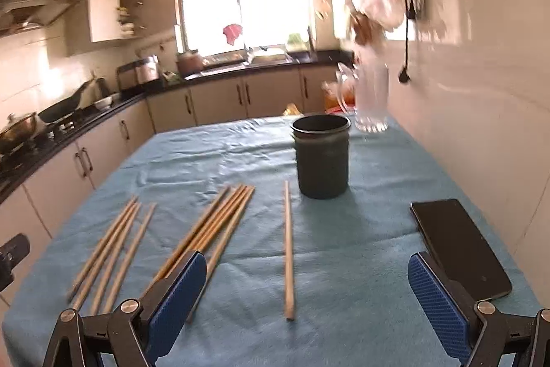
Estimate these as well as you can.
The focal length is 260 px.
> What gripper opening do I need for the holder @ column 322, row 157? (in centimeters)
Probably around 7.2cm.
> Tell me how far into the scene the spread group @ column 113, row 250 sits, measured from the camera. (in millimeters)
Its depth is about 267mm.
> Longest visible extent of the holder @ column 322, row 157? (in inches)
My estimate is 4.9in.
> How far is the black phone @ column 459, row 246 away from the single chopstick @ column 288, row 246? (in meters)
0.193m or so.
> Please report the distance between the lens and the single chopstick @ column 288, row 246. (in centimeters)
Maybe 27.6cm.
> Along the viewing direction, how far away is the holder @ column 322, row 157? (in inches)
Around 12.6in.
